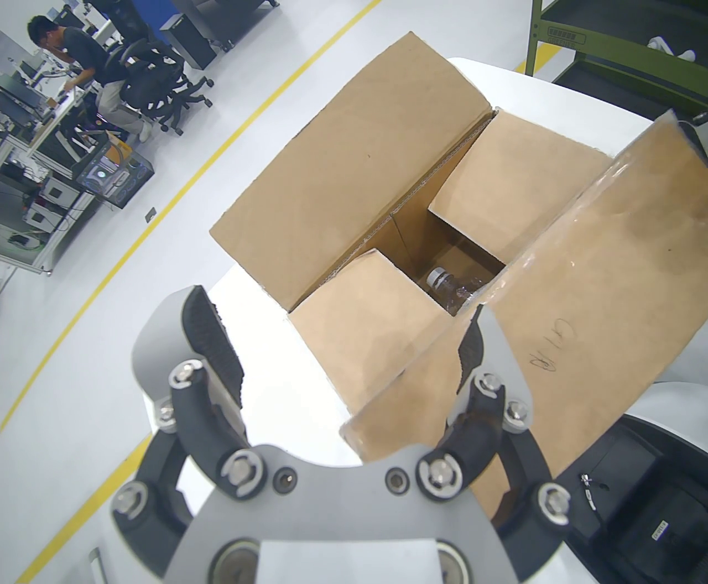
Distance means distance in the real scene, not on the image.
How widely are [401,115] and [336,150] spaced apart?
0.256 ft

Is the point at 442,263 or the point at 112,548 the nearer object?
the point at 442,263

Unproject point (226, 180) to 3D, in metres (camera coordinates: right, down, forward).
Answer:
(-0.836, -0.816, 1.844)

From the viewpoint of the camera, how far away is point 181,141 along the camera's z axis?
7.702ft

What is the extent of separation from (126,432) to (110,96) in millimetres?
3028

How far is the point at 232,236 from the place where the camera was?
280 mm

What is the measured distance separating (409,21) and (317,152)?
2.272 m

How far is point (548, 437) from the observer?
15.7 cm

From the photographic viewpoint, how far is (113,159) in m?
2.140

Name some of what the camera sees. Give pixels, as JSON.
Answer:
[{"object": "clear bottle", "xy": [441, 279]}]

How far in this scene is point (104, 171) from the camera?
7.027 feet

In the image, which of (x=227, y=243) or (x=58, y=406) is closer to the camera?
(x=227, y=243)

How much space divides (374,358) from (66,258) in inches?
145.91

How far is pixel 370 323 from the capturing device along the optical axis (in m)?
0.250

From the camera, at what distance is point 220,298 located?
568mm

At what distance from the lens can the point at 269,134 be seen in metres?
1.835

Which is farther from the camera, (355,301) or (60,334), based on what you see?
(60,334)

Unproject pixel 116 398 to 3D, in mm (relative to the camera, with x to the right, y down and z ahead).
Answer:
(-1408, 637, 1549)
